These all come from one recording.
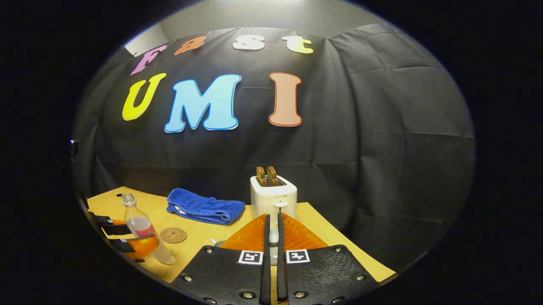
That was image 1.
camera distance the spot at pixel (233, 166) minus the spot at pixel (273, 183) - 5.0 inches
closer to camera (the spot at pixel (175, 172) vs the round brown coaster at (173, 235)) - the round brown coaster at (173, 235)
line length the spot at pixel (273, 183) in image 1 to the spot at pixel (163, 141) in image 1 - 20.8 inches
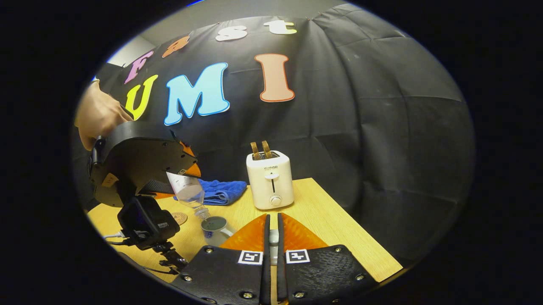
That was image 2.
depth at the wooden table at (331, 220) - 10.4 inches
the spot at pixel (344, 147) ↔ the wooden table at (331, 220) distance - 14.5 inches
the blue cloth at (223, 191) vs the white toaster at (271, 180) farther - the blue cloth
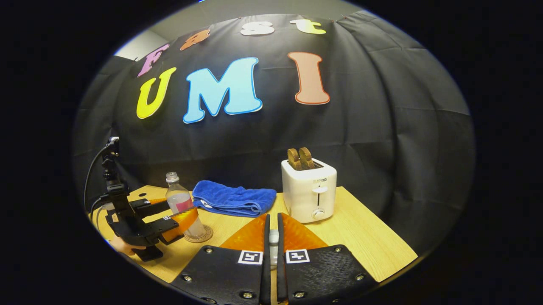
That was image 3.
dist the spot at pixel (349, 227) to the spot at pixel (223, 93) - 26.4 inches
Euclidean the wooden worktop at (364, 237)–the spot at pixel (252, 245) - 11.6 inches
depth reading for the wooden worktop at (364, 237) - 7.9 inches
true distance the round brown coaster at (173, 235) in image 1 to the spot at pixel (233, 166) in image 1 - 15.4 inches
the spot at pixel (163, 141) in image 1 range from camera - 18.4 inches
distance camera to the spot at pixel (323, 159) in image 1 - 23.4 inches
